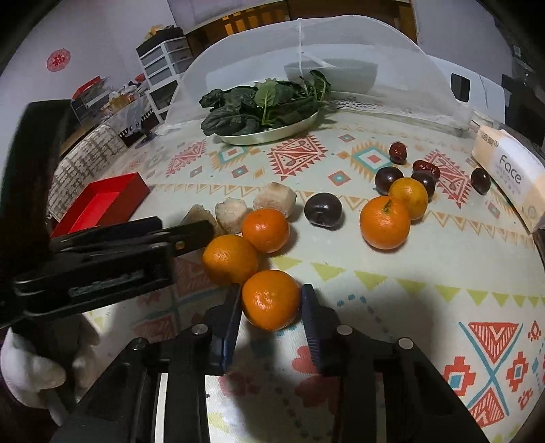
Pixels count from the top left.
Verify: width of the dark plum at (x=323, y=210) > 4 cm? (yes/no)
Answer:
No
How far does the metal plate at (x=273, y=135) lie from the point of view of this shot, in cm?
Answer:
24.9 cm
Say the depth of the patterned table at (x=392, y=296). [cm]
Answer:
11.3 cm
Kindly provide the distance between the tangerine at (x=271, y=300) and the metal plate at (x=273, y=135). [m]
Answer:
0.218 m
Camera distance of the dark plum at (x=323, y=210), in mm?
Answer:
145 mm
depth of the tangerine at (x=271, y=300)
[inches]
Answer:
4.1 in
